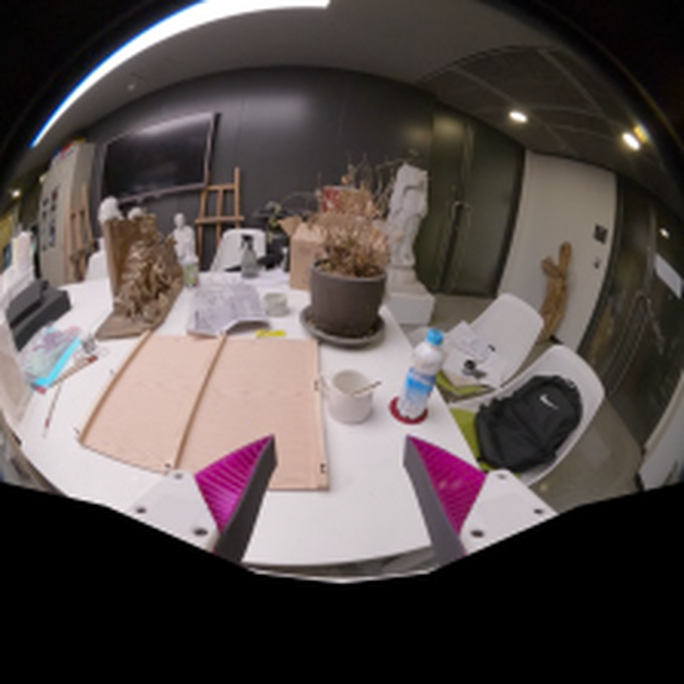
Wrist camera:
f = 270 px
Find a black bag and give the pixel.

column 529, row 422

For my depth test, please say which of the spot at column 386, row 508 and the spot at column 410, row 181 is the farther object. Answer in a sentence.

That would be the spot at column 410, row 181.

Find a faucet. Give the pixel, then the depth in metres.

No faucet in view, so I can't say.

What depth does the camera see the white table at column 337, row 483 at? Use metres. Tell me briefly.

0.412 meters, roughly.

Determine whether the potted dry plant or the spot at column 184, row 462 is closer to the camera. Answer in a sentence.

The spot at column 184, row 462 is nearer.

